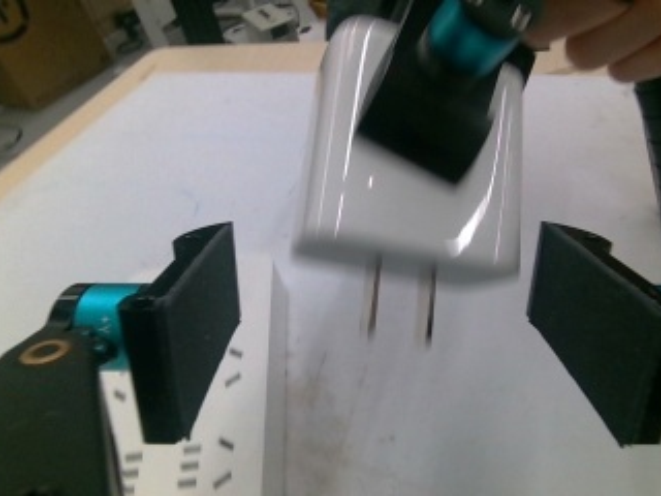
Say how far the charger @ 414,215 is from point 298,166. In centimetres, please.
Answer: 27.2cm
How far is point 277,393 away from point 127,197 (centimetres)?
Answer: 24.0cm
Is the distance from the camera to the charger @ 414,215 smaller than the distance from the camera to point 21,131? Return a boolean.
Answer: true
